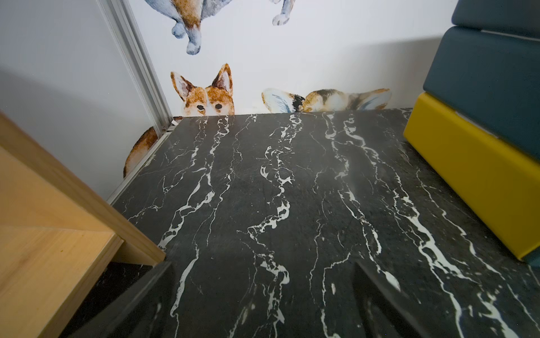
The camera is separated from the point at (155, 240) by 219 mm.
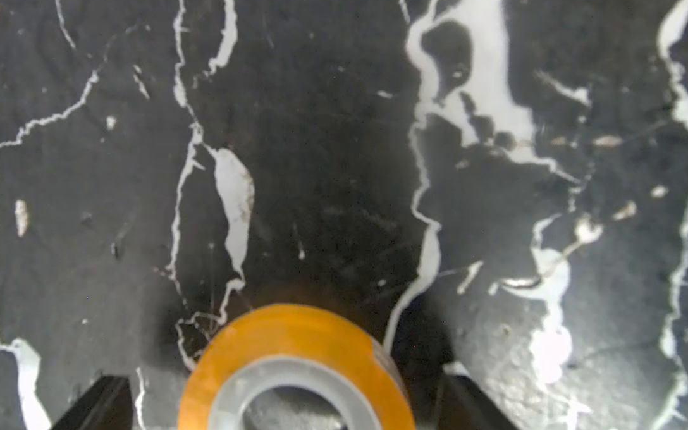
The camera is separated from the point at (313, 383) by 81 mm.
